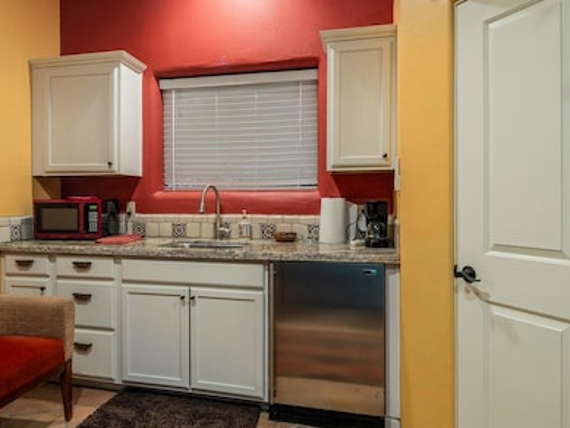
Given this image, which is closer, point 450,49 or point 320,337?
point 450,49

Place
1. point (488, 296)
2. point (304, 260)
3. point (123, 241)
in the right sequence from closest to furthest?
point (488, 296) < point (304, 260) < point (123, 241)

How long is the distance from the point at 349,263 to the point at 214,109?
1698 millimetres

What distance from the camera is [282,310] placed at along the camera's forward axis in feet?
7.62

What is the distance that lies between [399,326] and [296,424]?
0.78 m

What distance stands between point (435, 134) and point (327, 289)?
930 mm

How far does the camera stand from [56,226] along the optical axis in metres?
2.78

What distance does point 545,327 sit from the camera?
1.63 meters

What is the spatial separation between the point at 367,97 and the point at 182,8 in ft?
5.29

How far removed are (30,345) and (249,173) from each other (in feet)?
6.12

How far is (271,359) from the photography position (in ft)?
7.74

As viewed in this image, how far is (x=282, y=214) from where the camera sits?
3.07 meters

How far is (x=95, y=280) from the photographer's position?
252 cm

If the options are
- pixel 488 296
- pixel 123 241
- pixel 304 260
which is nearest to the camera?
pixel 488 296

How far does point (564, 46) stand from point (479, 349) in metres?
1.17

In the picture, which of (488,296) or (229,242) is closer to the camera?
(488,296)

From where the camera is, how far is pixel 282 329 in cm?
233

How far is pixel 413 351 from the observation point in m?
2.13

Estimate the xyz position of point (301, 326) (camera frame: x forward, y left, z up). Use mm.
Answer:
(2305, -72, -596)

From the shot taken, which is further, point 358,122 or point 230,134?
point 230,134

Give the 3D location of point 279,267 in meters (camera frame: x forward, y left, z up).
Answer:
(2.32, 0.04, -0.29)

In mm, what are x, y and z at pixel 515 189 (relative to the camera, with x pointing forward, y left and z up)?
(1691, -839, 95)

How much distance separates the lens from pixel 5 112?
8.66 ft
